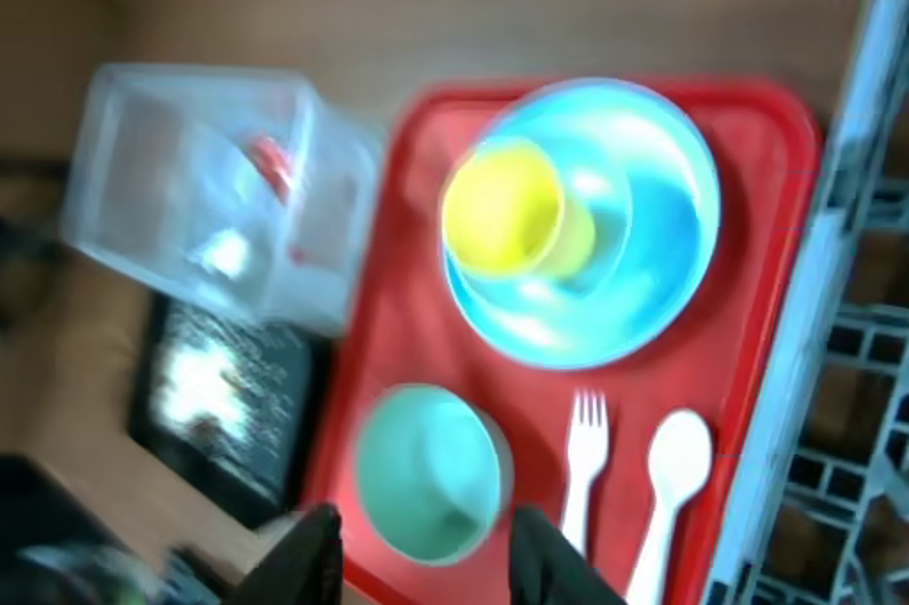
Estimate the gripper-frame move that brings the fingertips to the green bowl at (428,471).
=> Right by 0.002 metres, down by 0.220 metres, forward by 0.282 metres.
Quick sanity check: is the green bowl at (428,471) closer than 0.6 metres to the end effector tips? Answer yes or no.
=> Yes.
